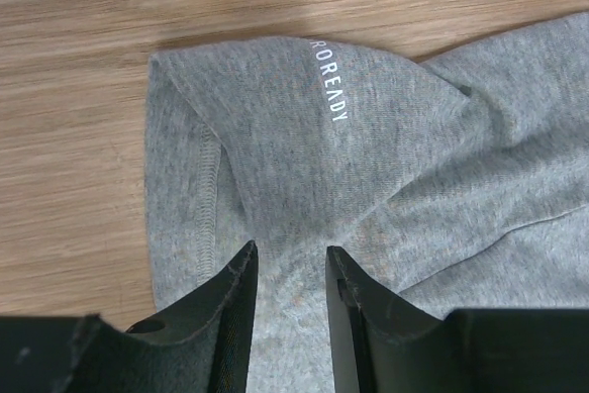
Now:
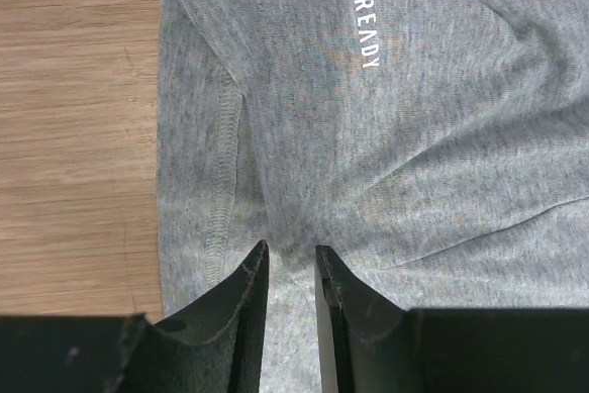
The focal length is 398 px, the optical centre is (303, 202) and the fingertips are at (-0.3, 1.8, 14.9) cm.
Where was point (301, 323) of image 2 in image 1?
[294, 354]
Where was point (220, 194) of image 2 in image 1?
[202, 233]
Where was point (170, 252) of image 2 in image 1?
[165, 297]
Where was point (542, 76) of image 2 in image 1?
[487, 119]
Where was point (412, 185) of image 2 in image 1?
[387, 223]
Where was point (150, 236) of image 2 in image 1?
[144, 296]
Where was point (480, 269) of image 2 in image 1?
[455, 297]
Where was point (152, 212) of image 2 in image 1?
[144, 274]
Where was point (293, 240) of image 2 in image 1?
[281, 271]
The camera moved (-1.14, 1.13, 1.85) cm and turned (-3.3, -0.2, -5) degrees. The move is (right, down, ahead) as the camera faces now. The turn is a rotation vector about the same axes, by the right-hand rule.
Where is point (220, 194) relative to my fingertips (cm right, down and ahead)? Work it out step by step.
In image 1: (202, 233)
Lens distortion: small
With the camera's turn undone = (202, 233) rotated by (3.3, 0.2, 5) degrees = (202, 201)
Disparity in x = 202 - 220 = -18 px
Pixels from centre = 202 - 303 = -101 px
Depth = (focal length * move right - pixels from centre * move ahead) / disparity = (398 * (-1.14) - (-101) * 1.85) / (-18) = (-453.72 - (-186.85)) / (-18) = -266.87 / (-18) = 14.8 cm
Right of the camera = (x - centre x) * depth / focal length = (220 - 303) * 14.8 / 398 = -3.1 cm
Down from the camera = (y - centre y) * depth / focal length = (194 - 202) * 14.8 / 398 = -0.3 cm
Offset = (right, down, depth) - fingertips = (-3.1, -0.3, 14.8) - (-0.3, 1.8, 14.9) = (-2.8, -2.1, -0.1) cm
Between the fingers? no
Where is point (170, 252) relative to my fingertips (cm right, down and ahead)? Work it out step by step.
In image 1: (165, 297)
Lens distortion: small
With the camera's turn undone = (165, 297) rotated by (3.3, 0.2, 5) degrees = (161, 261)
Disparity in x = 161 - 170 = -9 px, too small to triangulate
Depth by eye ≈ 16.3 cm
Right of the camera = (x - centre x) * depth / focal length = (170 - 303) * 16.3 / 398 = -5.4 cm
Down from the camera = (y - centre y) * depth / focal length = (252 - 202) * 16.3 / 398 = 2.0 cm
Offset = (right, down, depth) - fingertips = (-5.4, 2.0, 16.3) - (-0.3, 1.8, 14.9) = (-5.1, 0.2, 1.4) cm
Between the fingers? no
